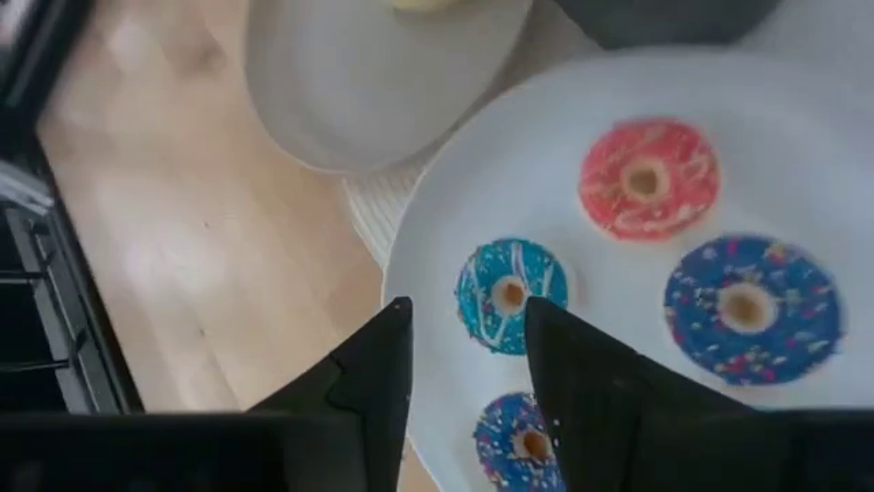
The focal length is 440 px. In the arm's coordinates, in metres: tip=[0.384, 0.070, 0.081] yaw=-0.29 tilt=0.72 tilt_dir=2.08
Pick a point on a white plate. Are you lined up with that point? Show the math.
White plate: at (615, 308)
Going straight down, the gripper lands at: (571, 310)
Gap right in the image ≈ 0.017 m
Gap up in the image ≈ 0.002 m
Image right, in the arm's axes = (cos(yaw), sin(yaw)) = (cos(-0.29), sin(-0.29)) = (0.958, -0.286)
Image up, in the arm's axes = (-sin(yaw), cos(yaw)) = (0.286, 0.958)
Move = gap right * image right + gap up * image up = 0.017 * (0.958, -0.286) + 0.002 * (0.286, 0.958) = (0.017, -0.003) m
Goal = tip + move = (0.384, 0.070) + (0.017, -0.003) = (0.401, 0.067) m
Distance to move = sqrt(0.017^2 + (-0.003)^2) = 0.017 m
Lined up (within 0.02 m)? 0.017 < 0.02, so yes
